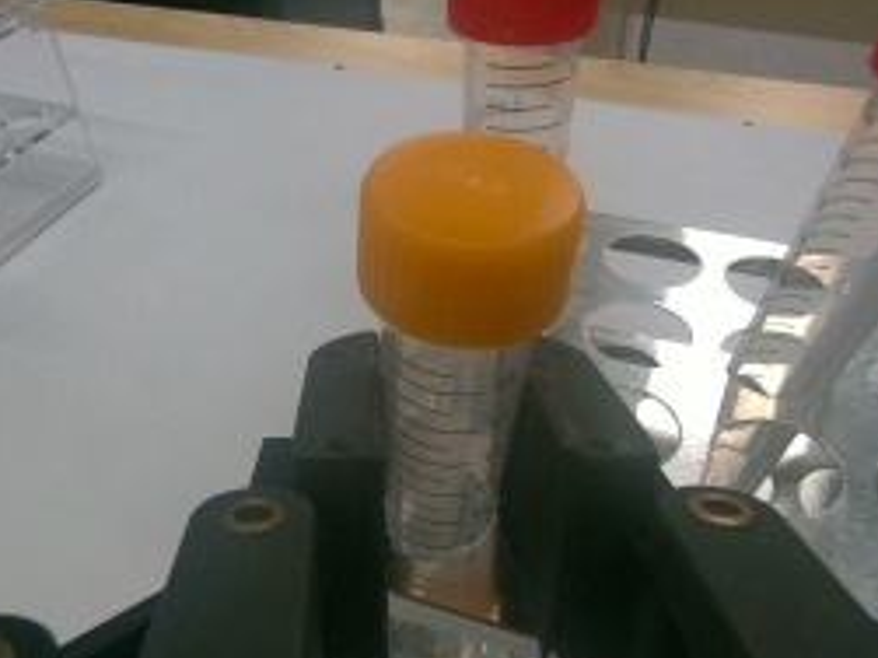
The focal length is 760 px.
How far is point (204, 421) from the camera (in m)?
0.224
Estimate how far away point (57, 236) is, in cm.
29.5
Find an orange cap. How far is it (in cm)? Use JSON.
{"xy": [473, 201], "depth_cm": 6.5}
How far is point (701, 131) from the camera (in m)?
0.336
